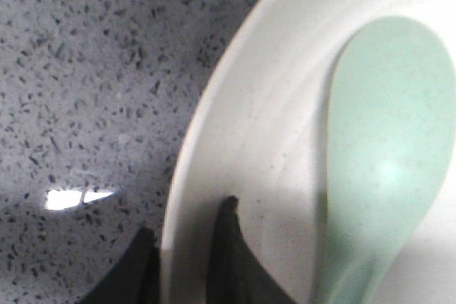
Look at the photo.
Before I go further, how long is the teal-green utensil, in mm? -> around 82mm
how wide the teal-green utensil is, in mm? -> Close to 35mm.
Estimate the distance between the camera and the teal-green utensil. [mm] -> Close to 133mm.
